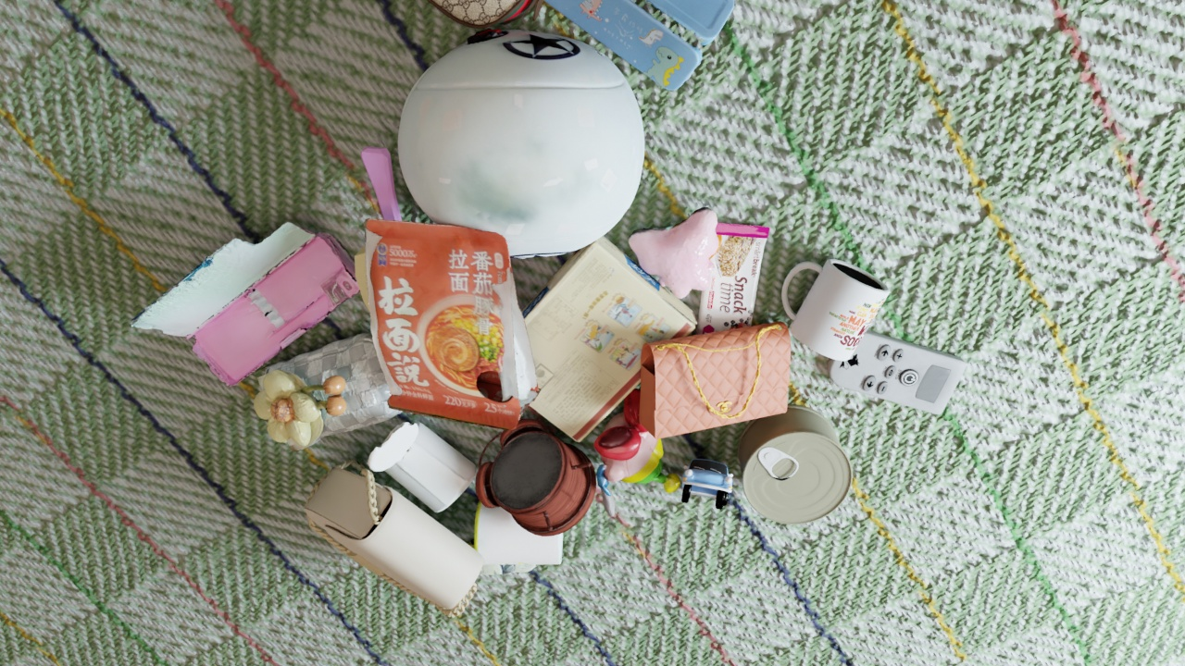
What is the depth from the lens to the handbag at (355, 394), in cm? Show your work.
Edges: (255, 412), (381, 365)
Real span across the line of sight: about 15.7 cm
Apparent span = sqrt((381 - 255)^2 + (412 - 365)^2) = 134 px
Focal length: about 850 px
Distance from the camera = focal length * real span / apparent span = 850 * 15.7 / 134 = 99.6 cm
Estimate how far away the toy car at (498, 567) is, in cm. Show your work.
Edges: (473, 543), (534, 568)
Real span across the line of sight: about 8.8 cm
Apparent span = sqrt((534 - 473)^2 + (568 - 543)^2) = 66 px
Distance from the camera = focal length * real span / apparent span = 850 * 8.8 / 66 = 113.3 cm
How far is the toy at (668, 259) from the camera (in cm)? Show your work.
Edges: (630, 247), (716, 215)
Real span across the line of sight: about 10.2 cm
Apparent span = sqrt((716 - 630)^2 + (247 - 215)^2) = 92 px
Distance from the camera = focal length * real span / apparent span = 850 * 10.2 / 92 = 94.2 cm
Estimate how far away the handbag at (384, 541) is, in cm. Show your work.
Edges: (318, 484), (472, 596)
Real span across the line of sight: about 23.3 cm
Apparent span = sqrt((472 - 318)^2 + (596 - 484)^2) = 190 px
Distance from the camera = focal length * real span / apparent span = 850 * 23.3 / 190 = 104.2 cm
